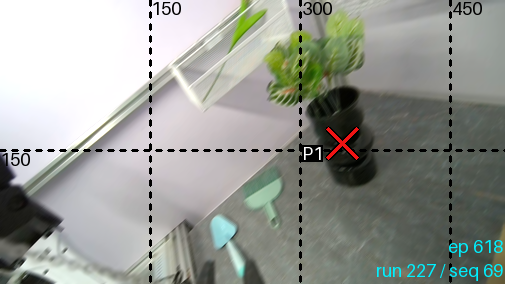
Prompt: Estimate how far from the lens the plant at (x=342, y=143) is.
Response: About 376 millimetres.

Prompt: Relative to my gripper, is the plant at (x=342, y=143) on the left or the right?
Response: Right.

